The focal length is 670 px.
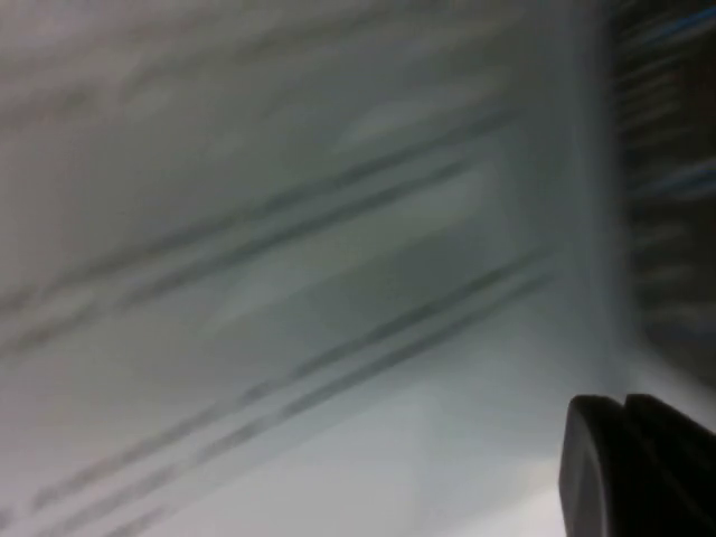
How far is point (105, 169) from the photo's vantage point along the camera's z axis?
0.12m

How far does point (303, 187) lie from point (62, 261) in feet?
0.15

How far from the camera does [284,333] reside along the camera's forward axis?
5.23 inches

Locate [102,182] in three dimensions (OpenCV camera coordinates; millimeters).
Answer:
(-43, -16, 117)

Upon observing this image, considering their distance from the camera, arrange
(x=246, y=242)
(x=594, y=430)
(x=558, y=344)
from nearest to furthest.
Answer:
(x=594, y=430) < (x=246, y=242) < (x=558, y=344)

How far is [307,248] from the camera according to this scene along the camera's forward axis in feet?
0.44

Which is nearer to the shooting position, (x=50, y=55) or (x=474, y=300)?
(x=50, y=55)

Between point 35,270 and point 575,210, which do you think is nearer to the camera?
point 35,270

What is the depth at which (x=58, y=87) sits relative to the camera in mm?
113

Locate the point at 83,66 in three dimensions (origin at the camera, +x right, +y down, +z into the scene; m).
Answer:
(-0.045, -0.035, 0.114)

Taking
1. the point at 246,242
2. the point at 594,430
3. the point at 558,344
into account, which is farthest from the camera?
the point at 558,344

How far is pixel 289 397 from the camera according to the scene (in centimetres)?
13.4

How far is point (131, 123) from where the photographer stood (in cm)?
11.8

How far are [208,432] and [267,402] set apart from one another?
0.041ft

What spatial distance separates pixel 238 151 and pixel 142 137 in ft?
0.06

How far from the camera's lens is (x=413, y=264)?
149 millimetres

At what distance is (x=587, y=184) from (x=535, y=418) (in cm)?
6.2

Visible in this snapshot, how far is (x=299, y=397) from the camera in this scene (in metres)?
0.14

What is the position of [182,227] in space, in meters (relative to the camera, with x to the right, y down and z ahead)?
(-0.031, -0.009, 0.123)

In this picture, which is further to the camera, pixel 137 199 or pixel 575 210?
pixel 575 210

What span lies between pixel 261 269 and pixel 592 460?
68 mm

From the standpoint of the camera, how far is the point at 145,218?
120 millimetres
